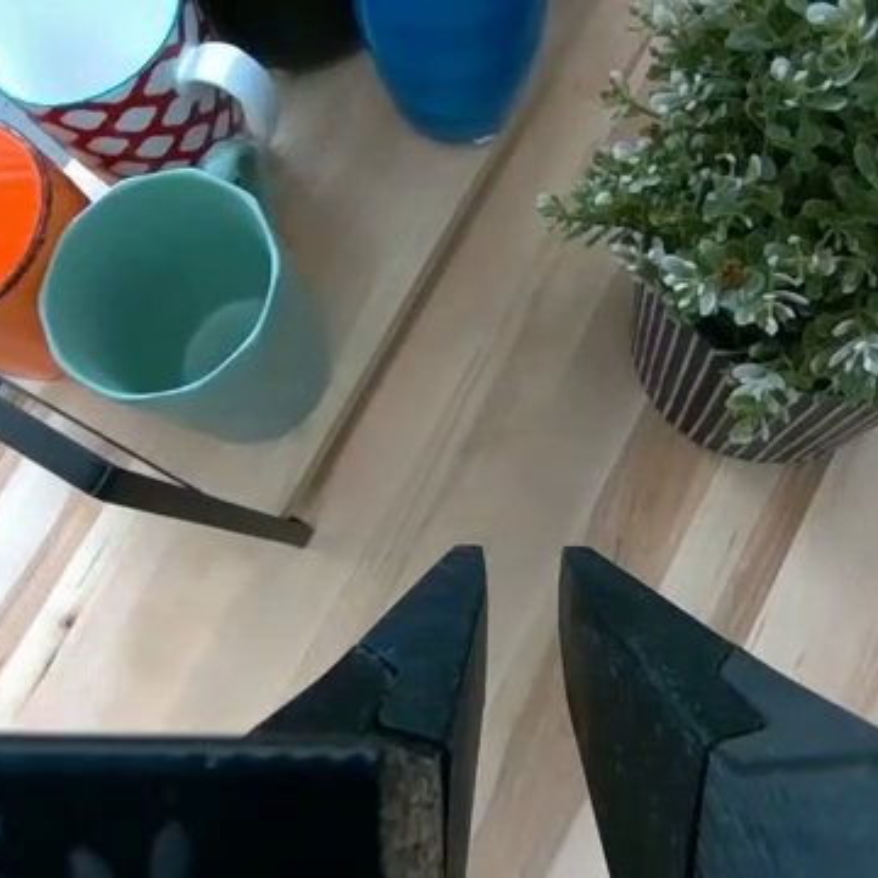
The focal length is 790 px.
Facing the same way as the lens, would the red-patterned white mug @ <103, 59> be off to your left or right? Format: JSON
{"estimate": "left"}
If someone said the potted plant is farther from the camera than the red-patterned white mug @ <103, 59>, would they be wrong or right? Format: JSON
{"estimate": "wrong"}
Which edge of the image, right or left, should be trimmed inward to remove the red-patterned white mug @ <103, 59> while keeping the potted plant? Format: JSON
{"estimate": "left"}
If you guide a person facing the camera toward the potted plant by clock directions, with 12 straight ahead, is it closer to 9 o'clock or 3 o'clock? Format: JSON
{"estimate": "9 o'clock"}
To get the teal mug @ <174, 308> centred in the shot as soon as possible, should the camera turn left or right? Format: JSON
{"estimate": "left"}
